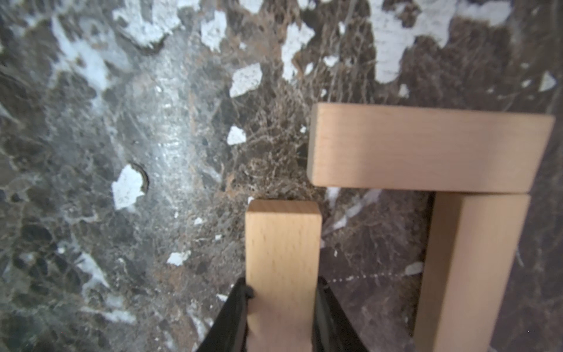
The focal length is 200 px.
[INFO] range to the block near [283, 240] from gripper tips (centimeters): 3.2
